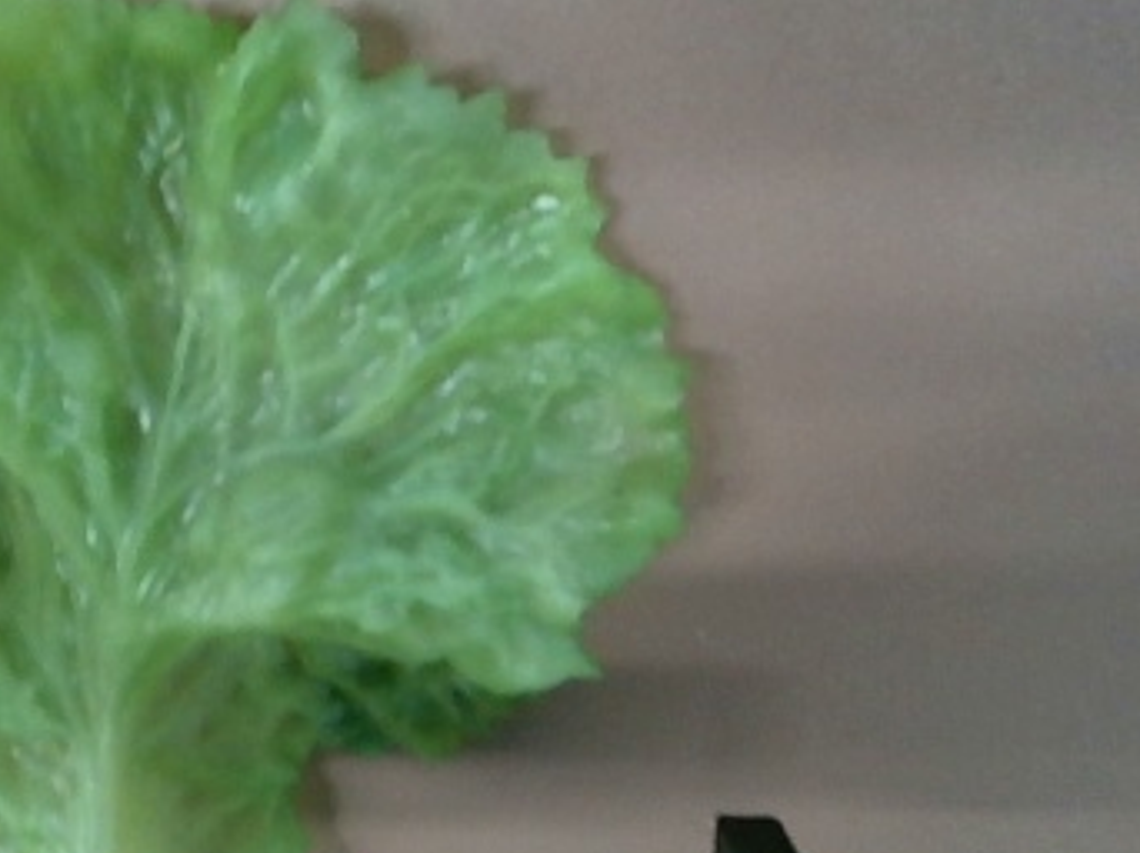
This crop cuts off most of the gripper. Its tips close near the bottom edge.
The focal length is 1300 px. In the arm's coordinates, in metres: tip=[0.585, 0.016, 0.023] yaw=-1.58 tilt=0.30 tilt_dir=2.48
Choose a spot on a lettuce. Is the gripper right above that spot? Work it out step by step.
Lettuce: pixel (231, 538)
Spot straight below the gripper: (388, 724)
Error right in the picture ~ -0.014 m
Error up in the picture ~ 0.039 m
Picture right, in the arm's axes = (cos(yaw), sin(yaw)) = (cos(-1.58), sin(-1.58)) = (-0.009, -1.000)
Picture up, in the arm's axes = (-sin(yaw), cos(yaw)) = (1.000, -0.009)
Move = error right * picture right + error up * picture up = -0.014 * (-0.009, -1.000) + 0.039 * (1.000, -0.009) = (0.039, 0.014) m
Target = tip + move = (0.585, 0.016) + (0.039, 0.014) = (0.624, 0.030) m
Length of the move = sqrt(0.039**2 + 0.014**2) = 0.041 m
Lined up (within 0.02 m)? 0.041 >= 0.02, so no
